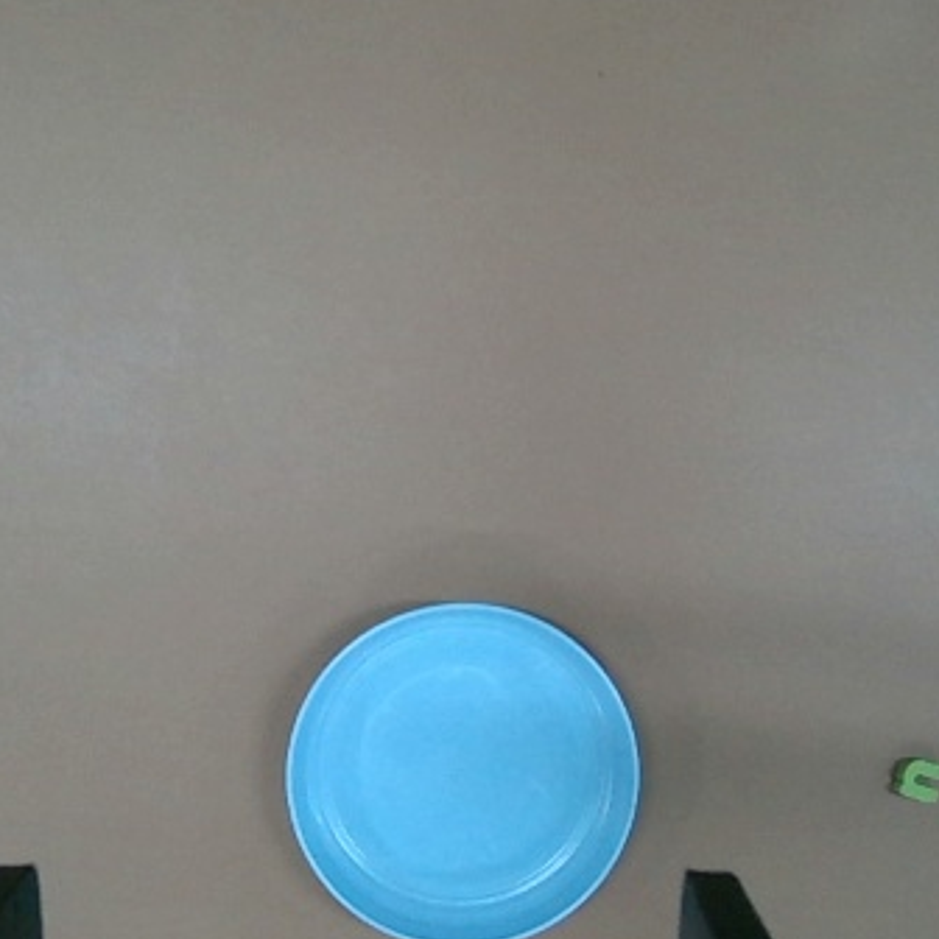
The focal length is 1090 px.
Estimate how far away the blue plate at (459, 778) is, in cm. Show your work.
Actual size ~ 20.1 cm
Opposite edges: (286, 776), (641, 776)
Size in the image = 641 - 286 = 355 px
Depth = focal length * actual size / size in the image = 1090 * 20.1 / 355 = 61.7 cm
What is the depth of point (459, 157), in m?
0.625
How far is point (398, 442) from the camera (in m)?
0.630
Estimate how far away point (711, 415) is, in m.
0.634
